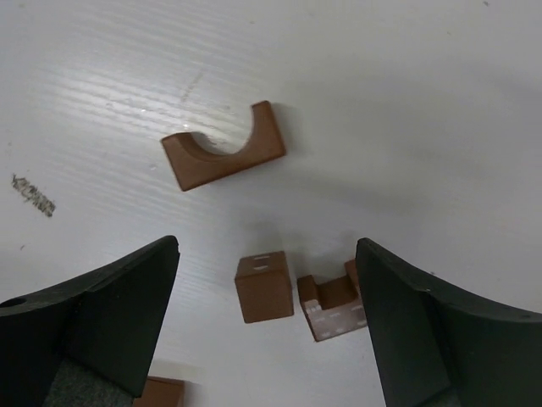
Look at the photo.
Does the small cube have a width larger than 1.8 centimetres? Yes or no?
yes

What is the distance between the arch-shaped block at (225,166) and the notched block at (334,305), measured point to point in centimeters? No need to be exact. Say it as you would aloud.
ten centimetres

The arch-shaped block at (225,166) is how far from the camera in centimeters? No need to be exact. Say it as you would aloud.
seventeen centimetres

